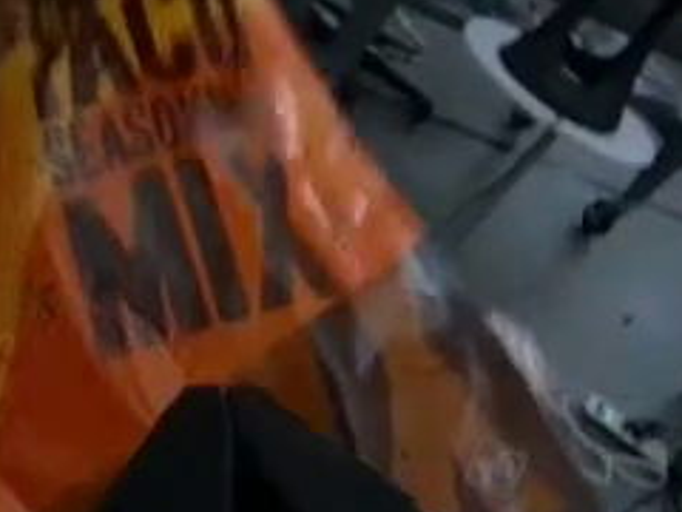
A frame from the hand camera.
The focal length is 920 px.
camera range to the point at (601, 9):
1.7 metres
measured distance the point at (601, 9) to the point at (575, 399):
1.0 metres
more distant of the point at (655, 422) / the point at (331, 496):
the point at (655, 422)
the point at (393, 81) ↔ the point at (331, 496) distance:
2.9 metres
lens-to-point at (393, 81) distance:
2.9 metres
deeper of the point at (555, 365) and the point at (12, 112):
the point at (555, 365)
